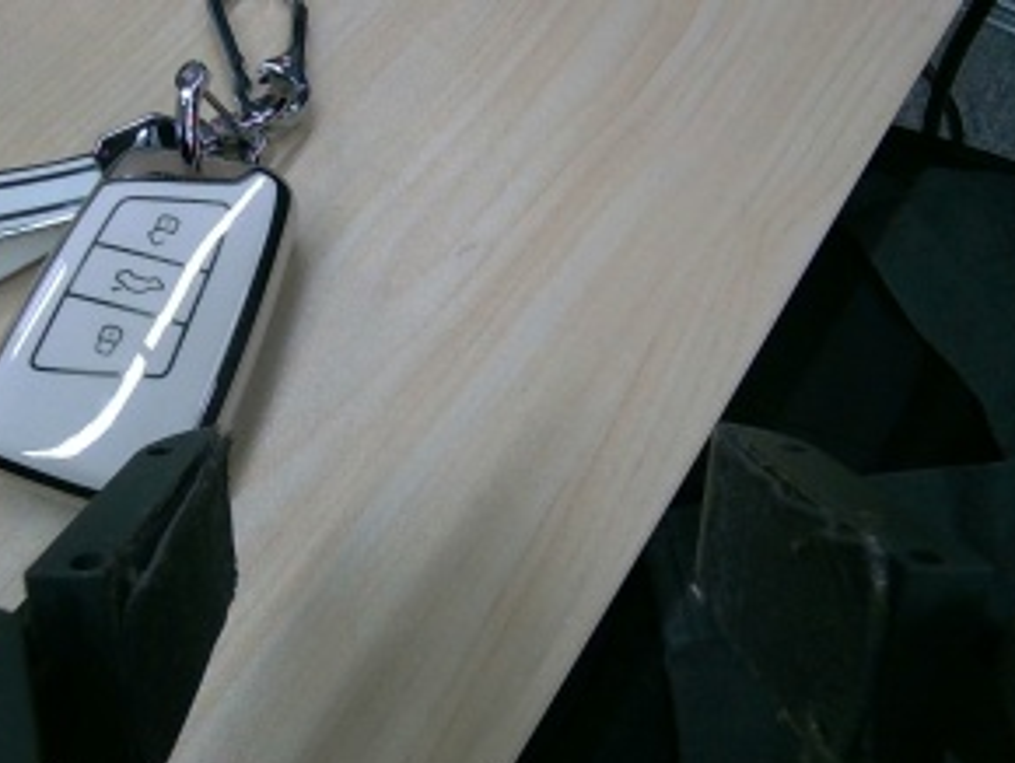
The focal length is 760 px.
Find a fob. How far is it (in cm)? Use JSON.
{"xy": [127, 348], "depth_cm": 12.6}
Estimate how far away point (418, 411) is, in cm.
14.1
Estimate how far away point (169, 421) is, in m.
0.123
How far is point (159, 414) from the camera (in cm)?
12.3
